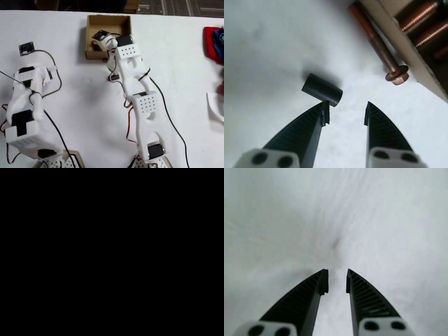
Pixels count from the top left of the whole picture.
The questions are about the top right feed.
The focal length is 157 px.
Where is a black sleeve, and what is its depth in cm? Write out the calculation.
Pixel: (322, 90)
Opposite edges: (305, 81), (340, 99)
Apparent size = √((340 − 305)² + (99 − 81)²) = 39 px
True size ≈ 3.3 cm
Distance from the camera = focal length × true size ÷ apparent size = 157 × 3.3 ÷ 39 = 13.3 cm
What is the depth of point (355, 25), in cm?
12.8
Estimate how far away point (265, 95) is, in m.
0.152
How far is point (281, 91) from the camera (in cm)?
15.0
